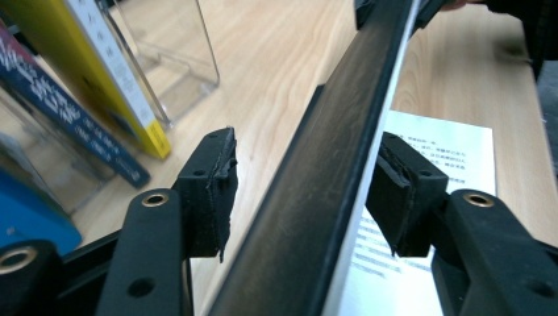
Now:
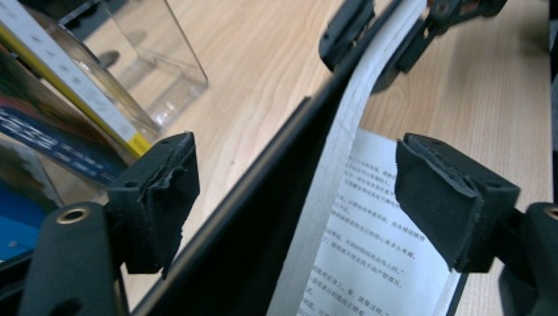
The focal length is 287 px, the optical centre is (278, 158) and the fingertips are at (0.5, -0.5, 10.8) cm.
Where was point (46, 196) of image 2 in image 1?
[38, 187]
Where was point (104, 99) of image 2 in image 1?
[131, 77]
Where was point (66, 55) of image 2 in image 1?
[104, 23]
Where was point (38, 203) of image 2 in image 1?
[34, 191]
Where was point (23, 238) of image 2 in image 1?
[22, 226]
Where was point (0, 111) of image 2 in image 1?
[32, 71]
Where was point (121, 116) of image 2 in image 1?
[143, 99]
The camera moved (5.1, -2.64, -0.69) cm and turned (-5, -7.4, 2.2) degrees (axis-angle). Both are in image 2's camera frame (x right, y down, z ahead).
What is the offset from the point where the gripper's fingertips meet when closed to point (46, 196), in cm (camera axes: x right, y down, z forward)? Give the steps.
Match in image 1: (38, 187)
Lens distortion: small
Corrected for the turn = (38, 187) rotated by (5, 7.4, -2.2) degrees = (97, 168)
Shift in x = 97 - 46 = 51 px
Pixels from centre = 97 - 278 = -181 px
Depth = (focal length * move right - pixels from centre * move ahead) / shift = (287 * 5.1 - (-181) * (-0.69)) / 51 = (1463.7 - 124.89) / 51 = 1338.81 / 51 = 26.3 cm
Right of the camera ≈ -21.6 cm
Down from the camera ≈ 3.6 cm
Offset = (right, down, depth) - fingertips = (-21.6, 3.6, 26.3) - (0.5, -0.5, 10.8) = (-22.1, 4.1, 15.5) cm
Would closing now pinch that exact spot? no
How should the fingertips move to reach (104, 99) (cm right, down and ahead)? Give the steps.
Match in image 1: (131, 77)
Lens distortion: small
Corrected for the turn = (131, 77) rotated by (5, 7.4, -2.2) degrees = (169, 60)
Shift in x = 169 - 104 = 65 px
Pixels from centre = 169 - 278 = -109 px
Depth = (focal length * move right - pixels from centre * move ahead) / shift = (287 * 5.1 - (-109) * (-0.69)) / 65 = (1463.7 - 75.21) / 65 = 1388.49 / 65 = 21.4 cm
Right of the camera ≈ -13.1 cm
Down from the camera ≈ -4.4 cm
Offset = (right, down, depth) - fingertips = (-13.1, -4.4, 21.4) - (0.5, -0.5, 10.8) = (-13.6, -3.9, 10.6) cm
Would closing now pinch that exact spot? no
